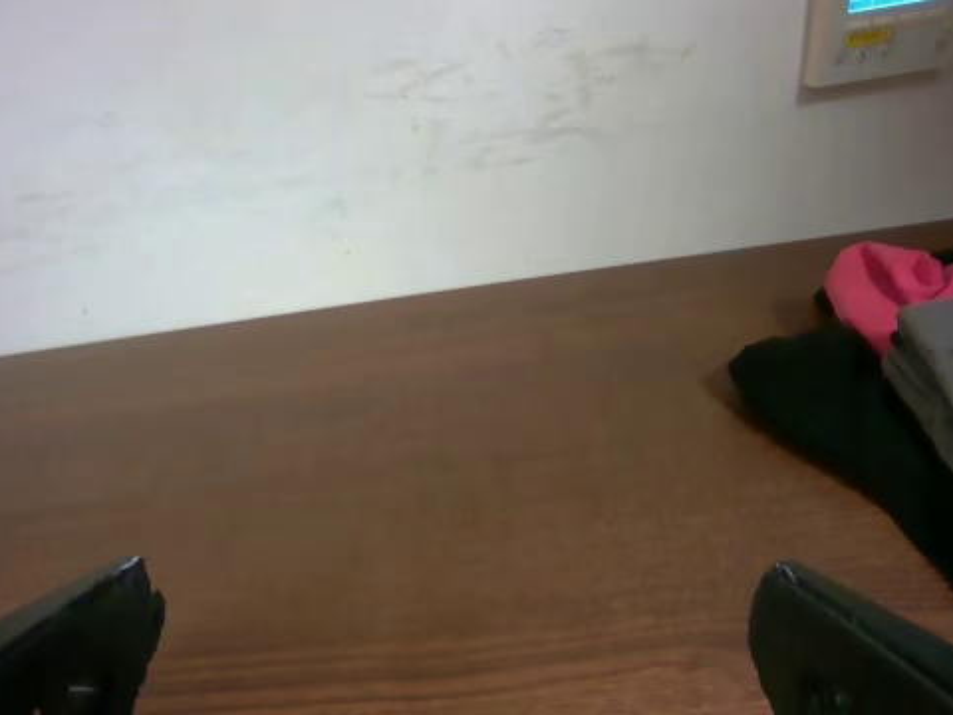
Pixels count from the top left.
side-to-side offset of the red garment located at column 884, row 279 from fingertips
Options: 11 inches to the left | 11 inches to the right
11 inches to the right
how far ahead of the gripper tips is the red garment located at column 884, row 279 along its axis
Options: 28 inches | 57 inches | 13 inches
13 inches
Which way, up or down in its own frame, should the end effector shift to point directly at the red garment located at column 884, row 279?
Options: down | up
down
